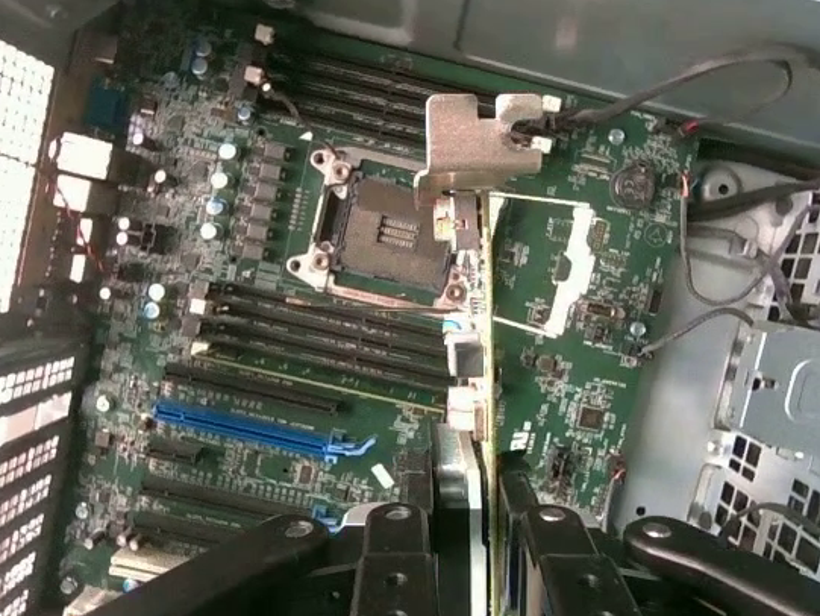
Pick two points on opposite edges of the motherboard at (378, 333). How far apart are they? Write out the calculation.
True size ≈ 28.3 cm
Endpoints: (102, 286), (638, 378)
Apparent size = √((638 - 102)² + (378 - 286)²) = 544 px
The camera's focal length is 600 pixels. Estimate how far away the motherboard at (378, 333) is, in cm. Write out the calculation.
Distance from the camera = focal length · true size / apparent size = 600 · 28.3 / 544 = 31.2 cm
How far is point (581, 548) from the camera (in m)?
0.096
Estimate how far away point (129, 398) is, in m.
0.310
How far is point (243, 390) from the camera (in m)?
0.303
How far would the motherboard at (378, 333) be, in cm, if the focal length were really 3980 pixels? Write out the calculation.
Distance from the camera = focal length · true size / apparent size = 3980 · 28.3 / 544 = 207.0 cm
